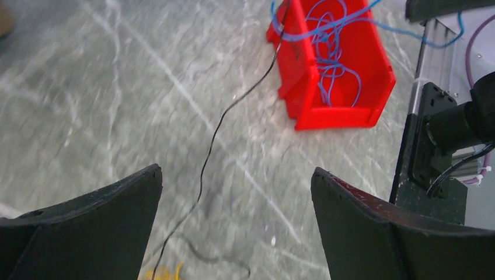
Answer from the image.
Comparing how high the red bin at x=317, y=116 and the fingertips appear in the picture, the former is higher.
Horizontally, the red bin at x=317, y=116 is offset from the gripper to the right.
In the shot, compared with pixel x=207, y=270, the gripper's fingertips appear higher.
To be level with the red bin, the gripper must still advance 125 millimeters.
